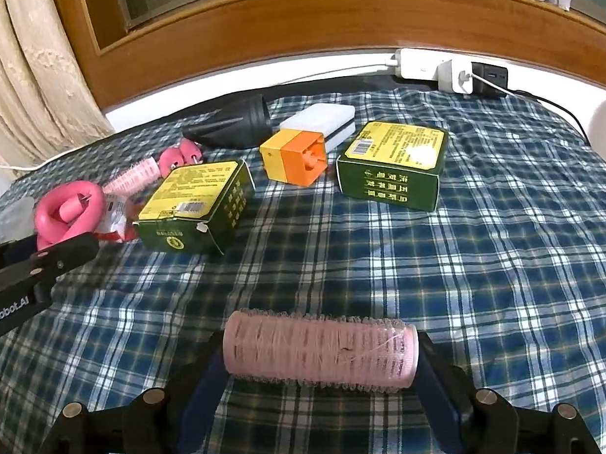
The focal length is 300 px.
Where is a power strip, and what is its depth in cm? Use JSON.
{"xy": [446, 68], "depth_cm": 30.9}
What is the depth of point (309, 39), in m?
0.349
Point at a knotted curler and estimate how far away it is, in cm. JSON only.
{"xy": [67, 212], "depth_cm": 15.0}
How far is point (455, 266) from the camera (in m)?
0.159
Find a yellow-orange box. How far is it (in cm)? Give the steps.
Pixel: (298, 158)
Endpoints: (260, 153), (326, 161)
Size in pixels = sqrt((326 - 260)^2 + (161 - 153)^2) = 66 px
Real size: about 5.1 cm
Distance from the camera = focal length * real size / size in pixels = 300 * 5.1 / 66 = 23.2 cm
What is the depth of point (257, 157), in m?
0.270
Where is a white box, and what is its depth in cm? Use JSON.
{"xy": [318, 119], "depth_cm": 24.7}
